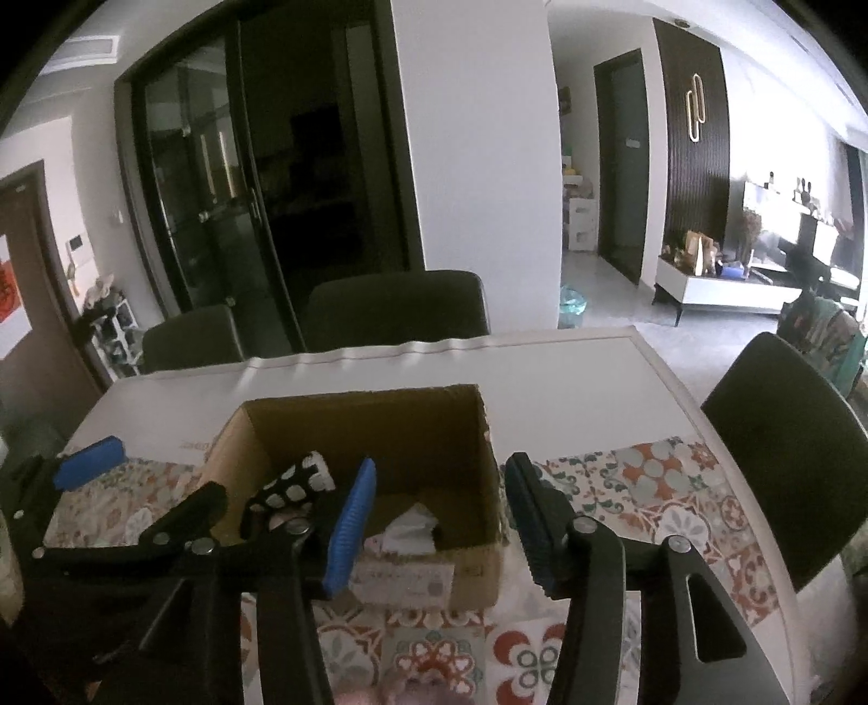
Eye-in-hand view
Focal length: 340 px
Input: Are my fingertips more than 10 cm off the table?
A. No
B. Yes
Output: B
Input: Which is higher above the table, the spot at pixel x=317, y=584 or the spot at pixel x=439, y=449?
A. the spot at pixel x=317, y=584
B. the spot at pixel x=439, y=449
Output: A
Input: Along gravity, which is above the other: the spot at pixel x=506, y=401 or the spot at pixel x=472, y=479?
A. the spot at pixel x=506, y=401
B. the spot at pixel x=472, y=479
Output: B
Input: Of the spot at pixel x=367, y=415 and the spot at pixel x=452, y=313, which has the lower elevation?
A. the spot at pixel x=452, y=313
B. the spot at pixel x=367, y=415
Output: A
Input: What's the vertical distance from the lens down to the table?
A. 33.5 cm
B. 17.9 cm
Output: A
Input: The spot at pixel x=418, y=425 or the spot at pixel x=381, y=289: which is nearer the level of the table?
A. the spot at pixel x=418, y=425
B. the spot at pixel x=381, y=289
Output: B
